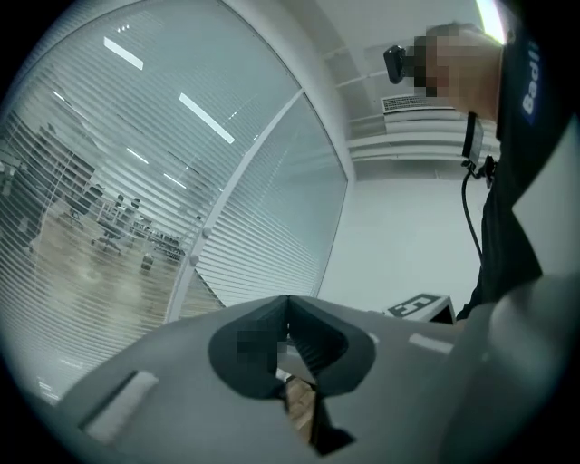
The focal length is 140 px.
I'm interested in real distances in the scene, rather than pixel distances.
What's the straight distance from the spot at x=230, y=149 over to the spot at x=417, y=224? roughly 143.8 cm
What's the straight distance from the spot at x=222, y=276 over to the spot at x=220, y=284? roughly 3.0 cm
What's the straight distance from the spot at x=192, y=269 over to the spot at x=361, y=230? roughly 122.6 cm
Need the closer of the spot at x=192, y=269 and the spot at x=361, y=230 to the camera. the spot at x=192, y=269
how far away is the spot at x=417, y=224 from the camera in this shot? roughly 93.6 cm
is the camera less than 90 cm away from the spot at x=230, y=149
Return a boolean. true
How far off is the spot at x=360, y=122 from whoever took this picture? roughly 129.8 cm
